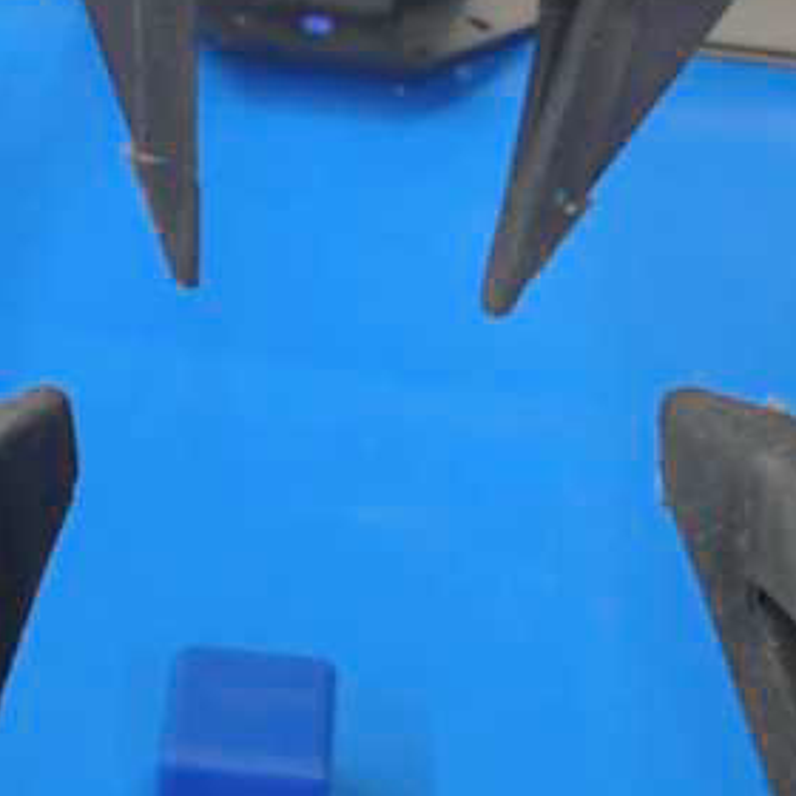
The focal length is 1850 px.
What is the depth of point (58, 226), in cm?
65.1
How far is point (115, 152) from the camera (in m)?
0.693
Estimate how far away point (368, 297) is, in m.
0.647
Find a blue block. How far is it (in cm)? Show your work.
Location: (248, 723)
Endpoints: (160, 753), (330, 770)
Apparent size = √((330 − 160)² + (770 − 753)²) = 171 px
Actual size ≈ 3.9 cm
Depth = focal length × actual size / apparent size = 1850 × 3.9 / 171 = 42.2 cm
